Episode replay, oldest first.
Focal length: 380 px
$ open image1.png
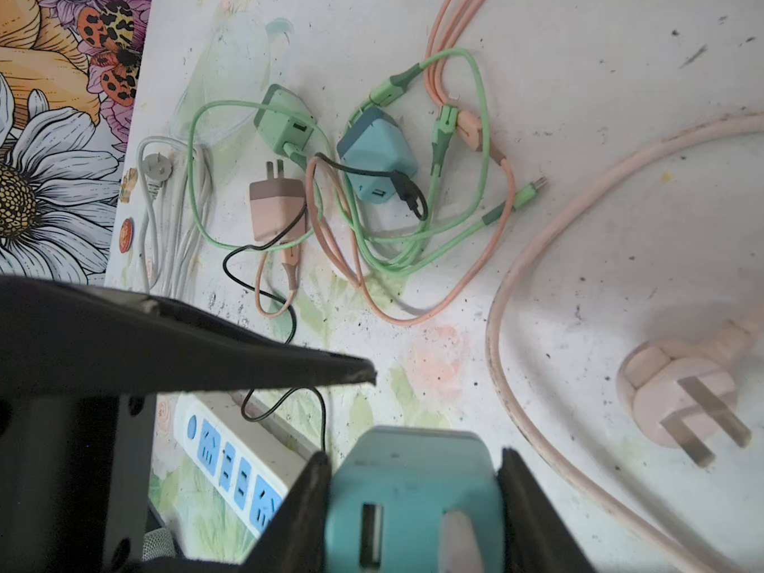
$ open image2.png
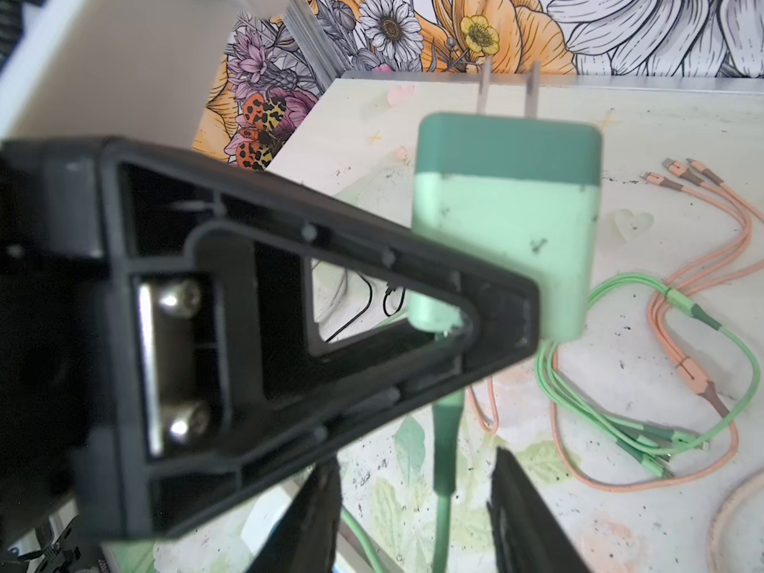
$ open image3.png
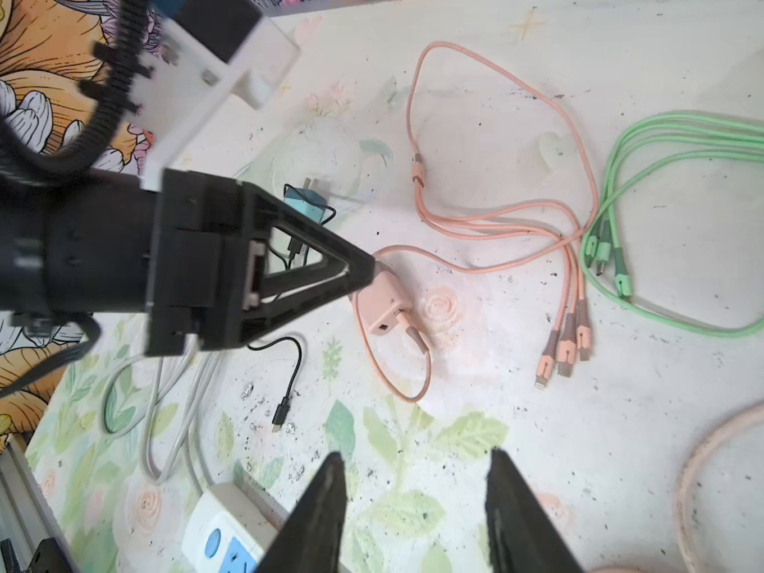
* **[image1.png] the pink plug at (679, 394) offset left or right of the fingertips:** 97 mm to the right.
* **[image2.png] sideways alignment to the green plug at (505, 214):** 20 mm to the right.
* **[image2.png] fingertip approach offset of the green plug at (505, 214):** 12 mm.
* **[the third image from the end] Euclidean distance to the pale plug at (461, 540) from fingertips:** 27 mm.
